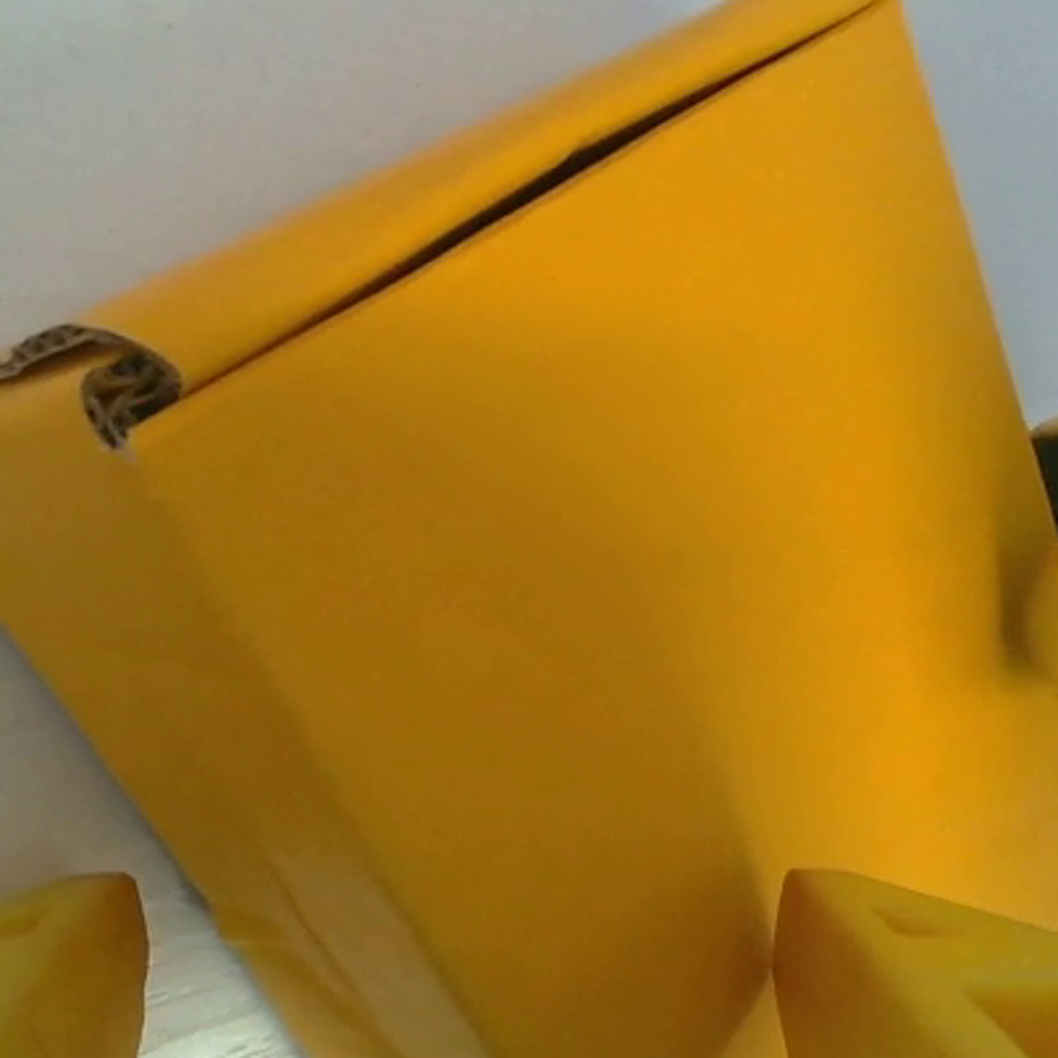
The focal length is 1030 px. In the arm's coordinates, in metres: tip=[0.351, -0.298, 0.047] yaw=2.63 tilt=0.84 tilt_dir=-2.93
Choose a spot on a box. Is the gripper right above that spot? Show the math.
Box: at (589, 573)
Where the gripper would land: (443, 927)
Gap right in the image ≈ 0.002 m
Gap up in the image ≈ 0.032 m
Image right, in the arm's axes = (cos(yaw), sin(yaw)) = (cos(2.63), sin(2.63)) = (-0.872, 0.490)
Image up, in the arm's axes = (-sin(yaw), cos(yaw)) = (-0.490, -0.872)
Move = gap right * image right + gap up * image up = 0.002 * (-0.872, 0.490) + 0.032 * (-0.490, -0.872) = (-0.017, -0.027) m
Goal = tip + move = (0.351, -0.298) + (-0.017, -0.027) = (0.334, -0.325) m
Distance to move = sqrt((-0.017)^2 + (-0.027)^2) = 0.032 m
Lined up (within 0.02 m)? 0.032 >= 0.02, so no
